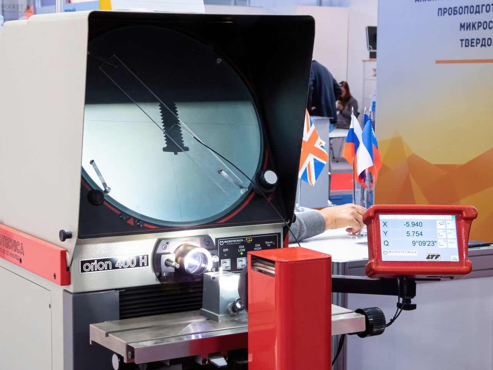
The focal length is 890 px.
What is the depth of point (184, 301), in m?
1.718
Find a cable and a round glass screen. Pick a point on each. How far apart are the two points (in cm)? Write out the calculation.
Cable: pixel (252, 182), depth ~ 182.3 cm
Round glass screen: pixel (167, 126), depth ~ 174.7 cm
Difference in the image plane ~ 20.0 cm
Depth difference = 182.3 - 174.7 = 7.6 cm
Total distance = sqrt(difference in the image plane**2 + depth difference**2) = sqrt(20.0**2 + 7.6**2) = 21.4 cm
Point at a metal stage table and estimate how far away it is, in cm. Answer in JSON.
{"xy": [188, 334], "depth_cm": 153.8}
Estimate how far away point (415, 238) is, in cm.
159.8
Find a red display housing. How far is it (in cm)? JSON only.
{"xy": [418, 266], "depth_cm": 158.5}
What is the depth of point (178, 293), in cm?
171.5
